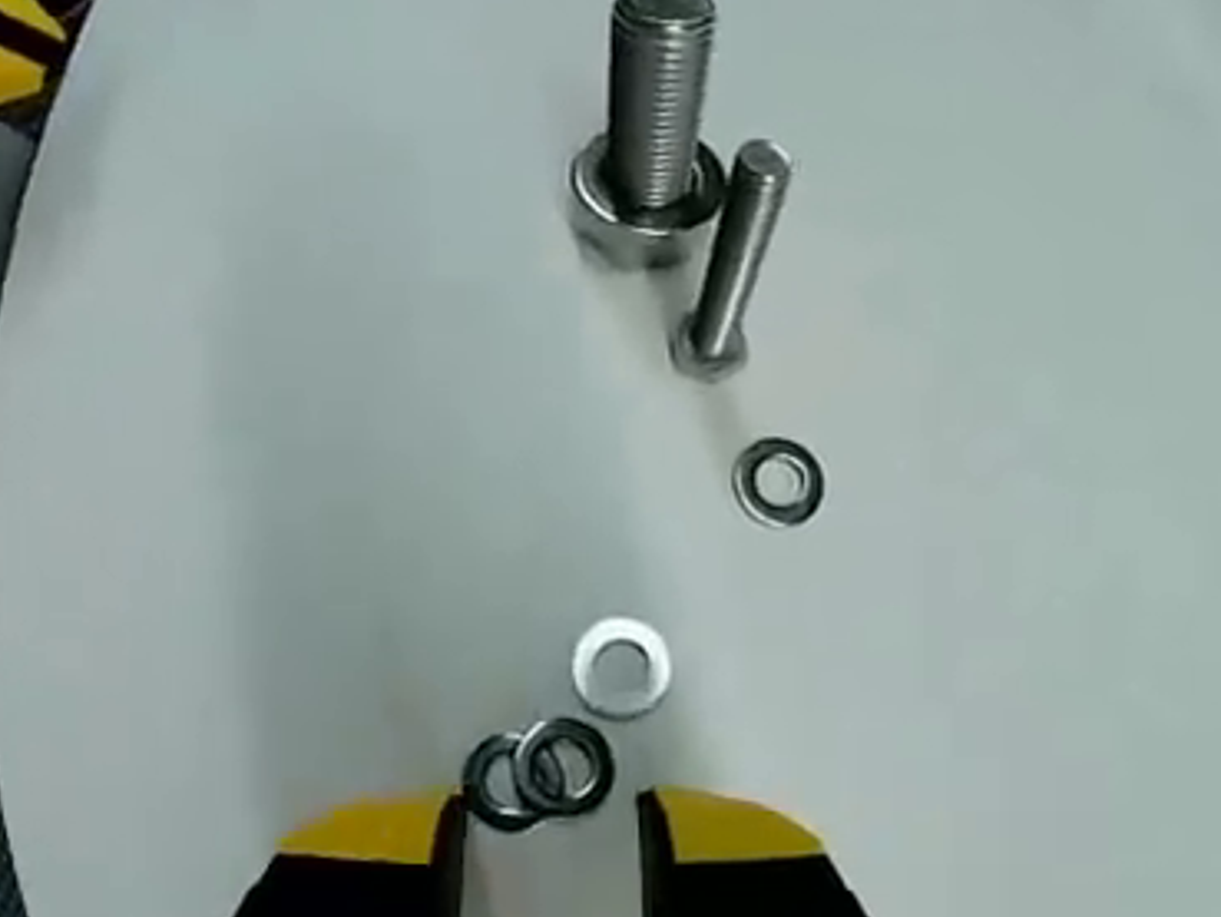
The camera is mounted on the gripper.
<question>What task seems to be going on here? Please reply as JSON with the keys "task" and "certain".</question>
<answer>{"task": "picking up or sorting small metal hardware with a gripper", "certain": false}</answer>
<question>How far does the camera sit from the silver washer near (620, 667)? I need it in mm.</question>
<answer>131</answer>
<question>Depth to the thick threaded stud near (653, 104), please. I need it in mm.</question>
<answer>117</answer>
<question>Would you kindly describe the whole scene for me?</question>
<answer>A pale, smooth surface holds two metal bolts standing on their heads, one thicker than the other, along with several loose metal rings that look like washers. Two yellow and black gripper fingers reach in from the bottom edge, close to a pair of overlapping rings.</answer>
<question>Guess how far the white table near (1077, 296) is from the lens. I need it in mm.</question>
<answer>151</answer>
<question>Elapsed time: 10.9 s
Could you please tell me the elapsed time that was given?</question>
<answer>10.9 seconds</answer>
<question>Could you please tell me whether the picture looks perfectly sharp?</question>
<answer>No, it looks somewhat soft and blurry, with little fine detail.</answer>
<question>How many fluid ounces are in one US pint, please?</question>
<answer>16 US fluid ounces</answer>
